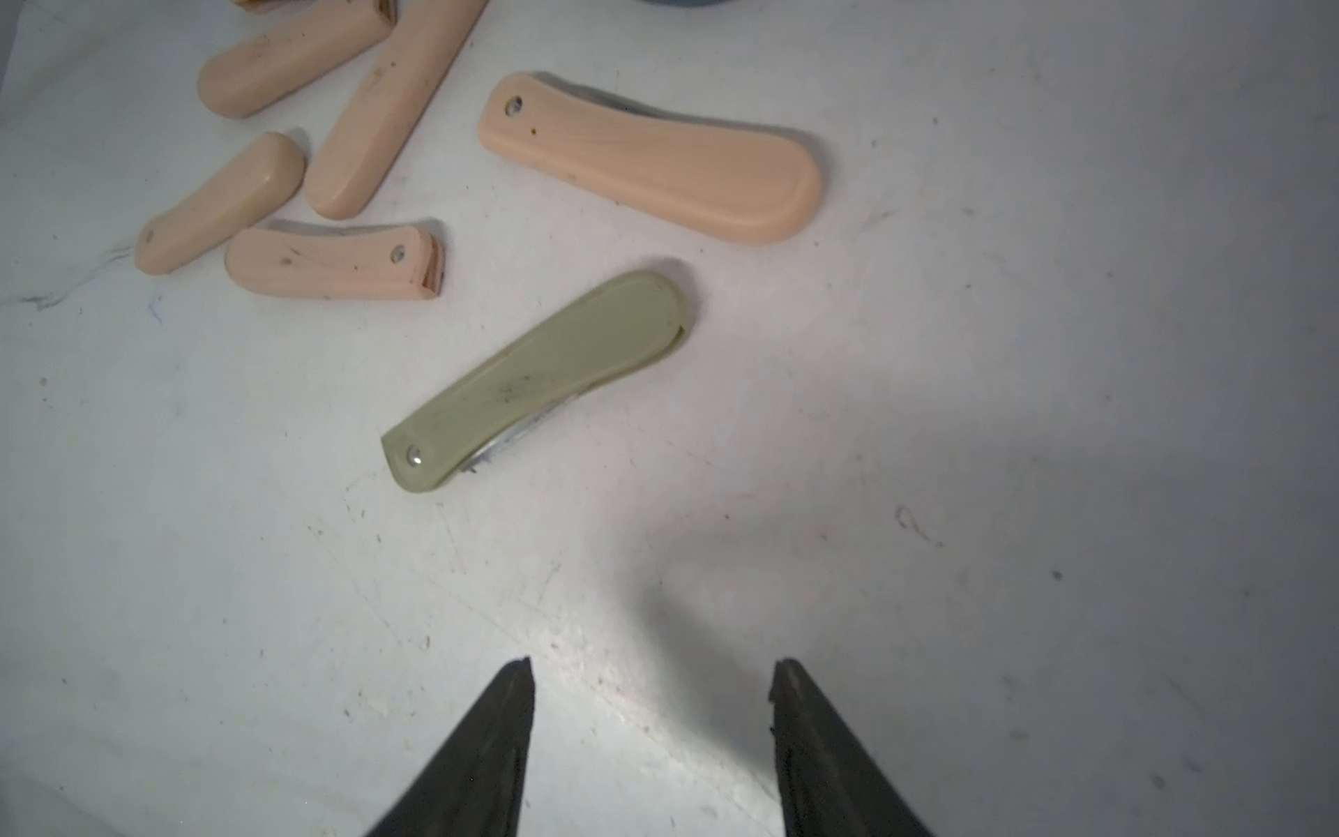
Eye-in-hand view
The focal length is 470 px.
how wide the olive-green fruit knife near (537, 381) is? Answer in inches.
0.9 in.

